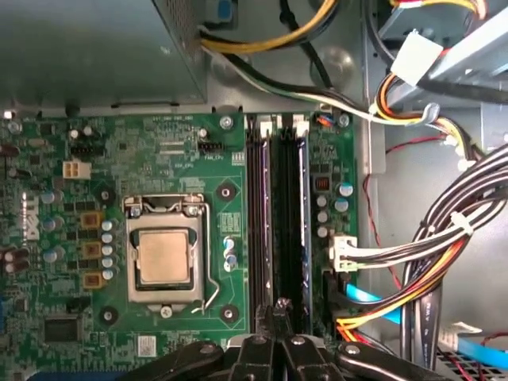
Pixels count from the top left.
(1) Ignoring left and right, is the motherboard at (95, 166) up or down from the processor socket at (164, 258) in the picture?
Solution: up
(2) In this gripper camera view, is the processor socket at (164, 258) narrow enough to fit between fingers that open to 1.5 cm? Reply YES or NO.
Solution: NO
(3) Please say which way the motherboard at (95, 166) must be moved horizontally for it to be centred in this photo.
Solution: right
